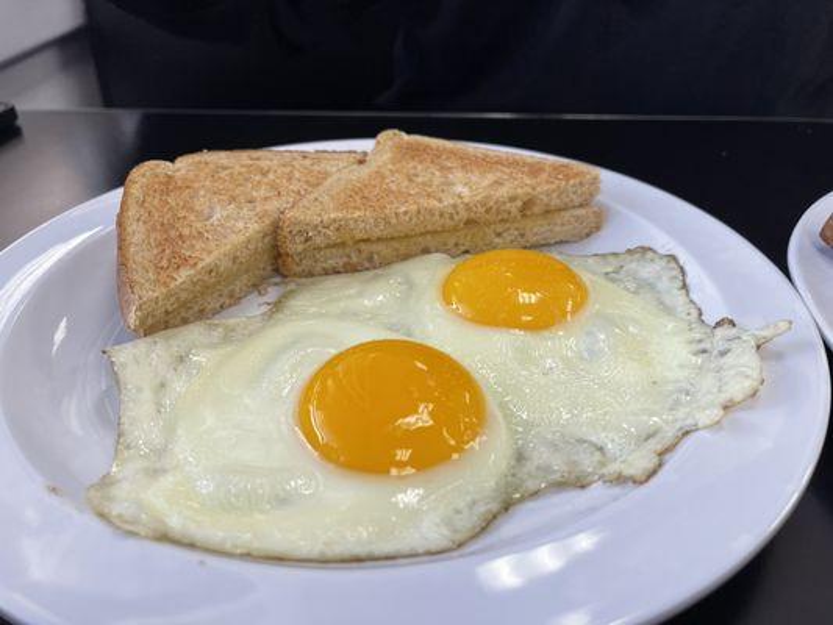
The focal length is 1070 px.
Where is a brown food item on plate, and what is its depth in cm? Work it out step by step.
Position in the image: (208, 228)
Endpoints: (121, 297), (361, 153)
Apparent size = √((361 - 121)² + (297 - 153)²) = 280 px
True size ≈ 8.9 cm
Distance from the camera = focal length × true size / apparent size = 1070 × 8.9 / 280 = 34.0 cm
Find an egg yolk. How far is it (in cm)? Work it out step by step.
Position in the image: (391, 408)
Endpoints: (299, 410), (485, 407)
Apparent size = √((485 - 299)² + (410 - 407)²) = 186 px
True size ≈ 4.6 cm
Distance from the camera = focal length × true size / apparent size = 1070 × 4.6 / 186 = 26.5 cm
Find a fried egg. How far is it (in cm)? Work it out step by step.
Position in the image: (413, 403)
Endpoints: (89, 492), (783, 328)
Apparent size = √((783 - 89)² + (492 - 328)²) = 713 px
True size ≈ 18.2 cm
Distance from the camera = focal length × true size / apparent size = 1070 × 18.2 / 713 = 27.3 cm
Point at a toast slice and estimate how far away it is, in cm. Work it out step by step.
Position in the image: (429, 202)
Endpoints: (278, 227), (597, 174)
Apparent size = √((597 - 278)² + (227 - 174)²) = 323 px
True size ≈ 10.7 cm
Distance from the camera = focal length × true size / apparent size = 1070 × 10.7 / 323 = 35.4 cm
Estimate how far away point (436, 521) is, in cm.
25.0
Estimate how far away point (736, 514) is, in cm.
24.2
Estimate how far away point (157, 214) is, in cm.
34.2
